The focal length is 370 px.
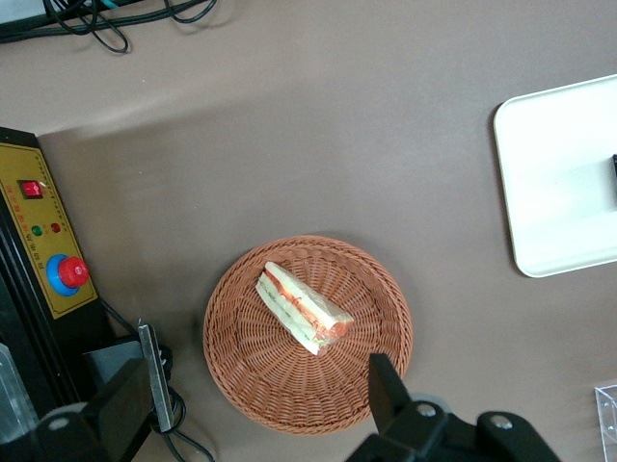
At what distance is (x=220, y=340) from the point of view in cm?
53.7

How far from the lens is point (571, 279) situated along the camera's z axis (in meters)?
0.560

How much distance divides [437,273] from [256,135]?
0.338 meters

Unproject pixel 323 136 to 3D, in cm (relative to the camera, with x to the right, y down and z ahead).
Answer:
(1.8, -14.5, 54.2)

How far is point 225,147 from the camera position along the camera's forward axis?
54.5 cm

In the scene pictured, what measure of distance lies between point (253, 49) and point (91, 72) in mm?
238

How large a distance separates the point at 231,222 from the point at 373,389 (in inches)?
17.63

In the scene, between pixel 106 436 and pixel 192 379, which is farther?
pixel 192 379

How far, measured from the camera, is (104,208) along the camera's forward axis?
55.6 centimetres

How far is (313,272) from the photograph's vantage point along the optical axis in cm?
55.0

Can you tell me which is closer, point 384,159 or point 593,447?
point 384,159

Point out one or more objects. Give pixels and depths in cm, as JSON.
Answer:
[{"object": "basket", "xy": [242, 366], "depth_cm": 56.3}, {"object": "sandwich", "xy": [301, 308], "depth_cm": 46.9}, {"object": "tray", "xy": [559, 184], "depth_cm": 54.2}]

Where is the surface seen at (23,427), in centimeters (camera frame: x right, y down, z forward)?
(-34.2, 22.8, 44.4)

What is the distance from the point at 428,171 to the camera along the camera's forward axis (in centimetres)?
54.6

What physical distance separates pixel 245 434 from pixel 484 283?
0.442 metres

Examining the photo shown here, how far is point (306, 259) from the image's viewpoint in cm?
54.7

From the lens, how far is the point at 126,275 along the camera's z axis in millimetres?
567

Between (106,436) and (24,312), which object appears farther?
(24,312)
